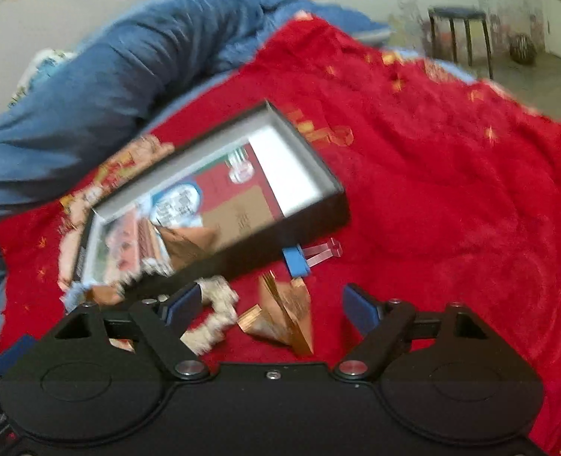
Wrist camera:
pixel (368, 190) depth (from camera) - 0.244 m
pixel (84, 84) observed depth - 0.453 m
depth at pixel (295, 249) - 0.230 m
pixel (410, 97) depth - 0.308 m
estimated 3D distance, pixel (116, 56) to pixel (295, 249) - 0.619 m
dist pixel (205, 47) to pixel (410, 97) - 0.588 m
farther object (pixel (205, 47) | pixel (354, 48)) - pixel (205, 47)
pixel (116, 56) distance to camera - 0.472 m
